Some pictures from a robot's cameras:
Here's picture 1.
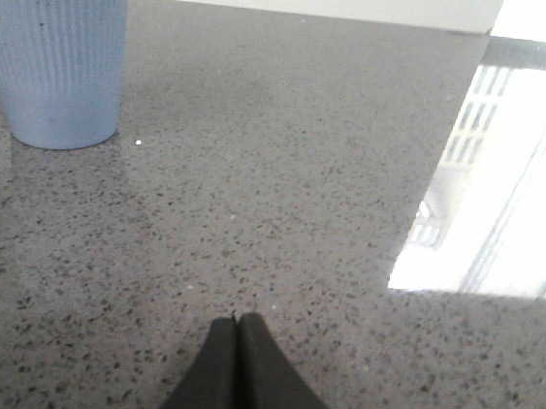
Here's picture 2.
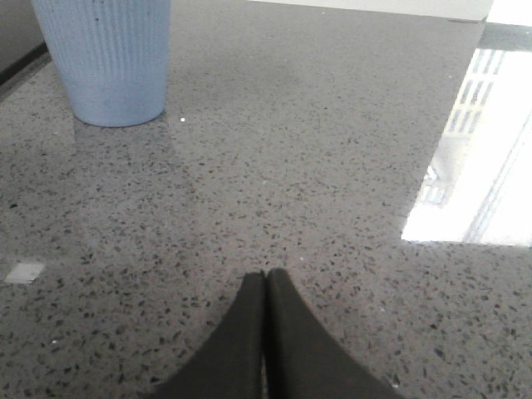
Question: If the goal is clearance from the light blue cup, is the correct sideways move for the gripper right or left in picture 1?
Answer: right

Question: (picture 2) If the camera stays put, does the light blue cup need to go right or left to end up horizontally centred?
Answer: right

